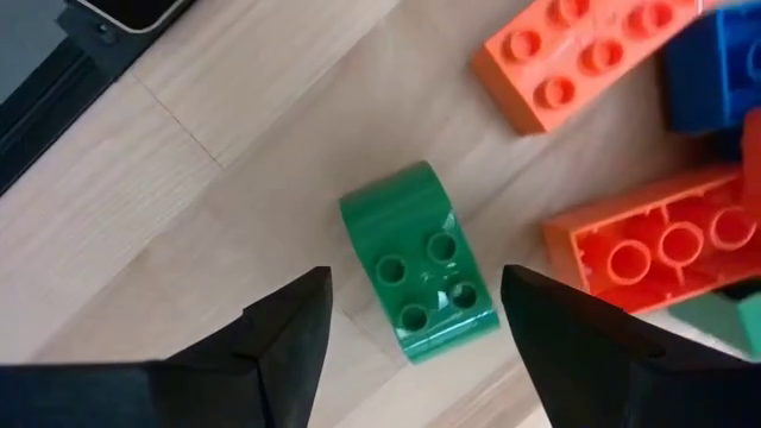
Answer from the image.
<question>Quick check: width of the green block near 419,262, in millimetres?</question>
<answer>roughly 29 millimetres</answer>
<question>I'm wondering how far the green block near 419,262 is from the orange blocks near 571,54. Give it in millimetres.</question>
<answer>Around 73 millimetres, point to point.</answer>
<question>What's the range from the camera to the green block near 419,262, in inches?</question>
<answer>Maybe 4.3 inches.</answer>
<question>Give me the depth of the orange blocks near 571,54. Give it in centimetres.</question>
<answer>10.8 centimetres or so.</answer>
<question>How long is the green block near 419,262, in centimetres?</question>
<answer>5.4 centimetres or so.</answer>
